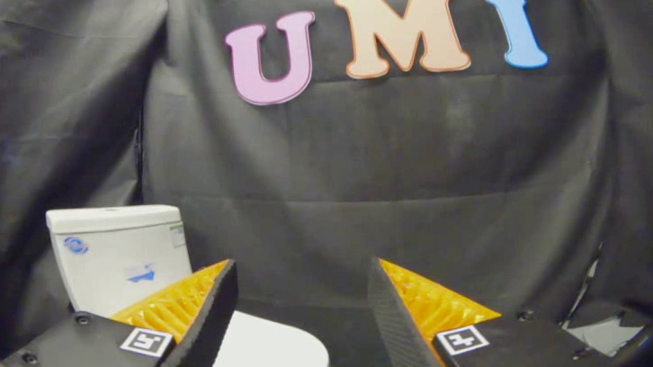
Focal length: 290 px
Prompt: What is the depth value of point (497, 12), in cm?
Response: 61.3 cm.

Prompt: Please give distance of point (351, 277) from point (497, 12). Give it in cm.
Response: 98.4 cm.

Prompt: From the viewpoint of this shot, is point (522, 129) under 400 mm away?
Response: No.

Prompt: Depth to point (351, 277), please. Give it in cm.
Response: 79.1 cm.

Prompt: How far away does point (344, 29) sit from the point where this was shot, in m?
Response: 0.702 m.

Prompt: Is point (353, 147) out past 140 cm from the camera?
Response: No.

